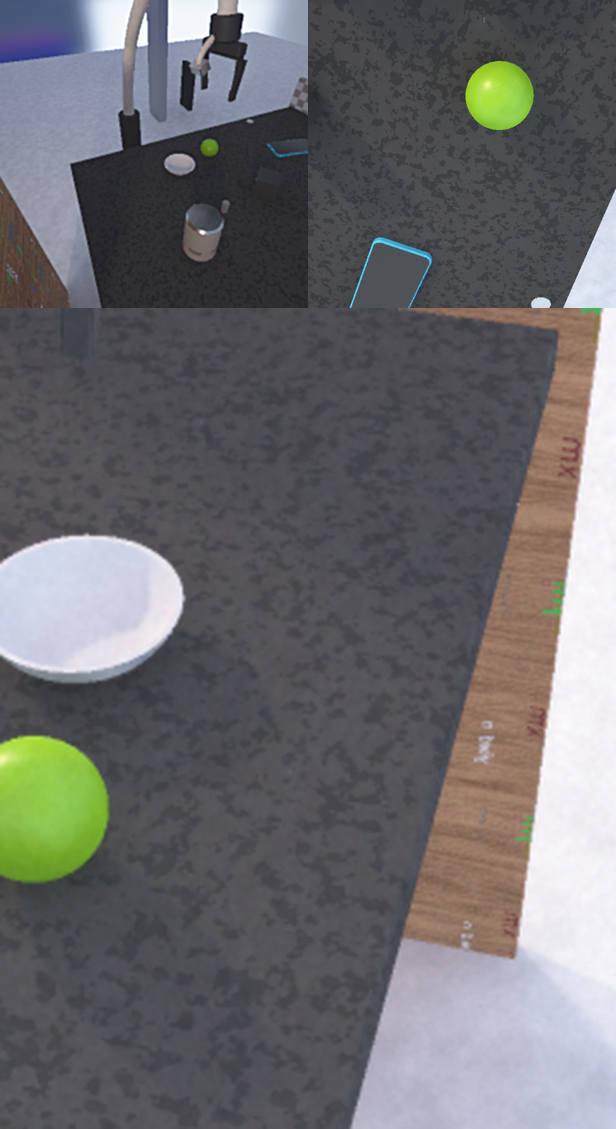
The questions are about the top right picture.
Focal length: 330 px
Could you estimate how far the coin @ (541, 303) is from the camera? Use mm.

Roughly 420 mm from the viewpoint.

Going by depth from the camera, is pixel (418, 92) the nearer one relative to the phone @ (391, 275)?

Yes

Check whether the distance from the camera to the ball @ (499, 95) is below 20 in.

Yes

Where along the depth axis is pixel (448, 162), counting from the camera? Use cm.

34.0 cm.

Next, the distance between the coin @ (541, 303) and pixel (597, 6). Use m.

0.350 m

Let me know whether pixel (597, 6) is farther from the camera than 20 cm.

Yes

